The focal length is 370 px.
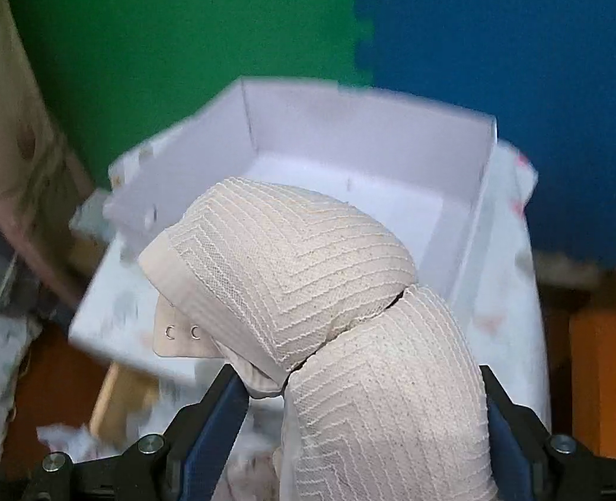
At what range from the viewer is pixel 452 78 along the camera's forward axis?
43.4 cm

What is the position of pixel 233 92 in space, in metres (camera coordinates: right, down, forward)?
(-0.094, -0.192, 0.410)

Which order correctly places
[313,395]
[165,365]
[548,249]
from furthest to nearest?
[548,249]
[165,365]
[313,395]

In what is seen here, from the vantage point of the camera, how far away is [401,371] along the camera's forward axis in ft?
0.28

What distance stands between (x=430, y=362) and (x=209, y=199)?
81 millimetres

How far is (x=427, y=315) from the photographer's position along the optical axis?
9.6 centimetres

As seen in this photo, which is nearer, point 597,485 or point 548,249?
point 597,485

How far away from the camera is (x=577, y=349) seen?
0.25m

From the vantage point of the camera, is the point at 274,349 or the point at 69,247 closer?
the point at 274,349

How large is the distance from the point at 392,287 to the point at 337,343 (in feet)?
0.08

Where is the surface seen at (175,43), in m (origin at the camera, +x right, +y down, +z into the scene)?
(-0.216, -0.324, 0.479)

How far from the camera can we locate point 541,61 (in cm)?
35.3

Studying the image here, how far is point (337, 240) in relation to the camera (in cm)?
10.1

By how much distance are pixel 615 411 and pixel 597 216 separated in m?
0.42

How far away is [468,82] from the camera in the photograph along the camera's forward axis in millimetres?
428

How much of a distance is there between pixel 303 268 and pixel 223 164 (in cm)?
35.9

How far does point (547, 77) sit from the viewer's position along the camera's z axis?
36.5 centimetres

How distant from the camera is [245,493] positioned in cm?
31.1

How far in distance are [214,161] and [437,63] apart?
319 mm

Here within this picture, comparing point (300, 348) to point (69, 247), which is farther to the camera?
point (69, 247)

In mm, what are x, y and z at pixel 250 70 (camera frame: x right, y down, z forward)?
(-93, -273, 503)

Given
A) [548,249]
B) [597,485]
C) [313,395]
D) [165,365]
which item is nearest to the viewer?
[597,485]

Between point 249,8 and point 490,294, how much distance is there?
0.47 meters
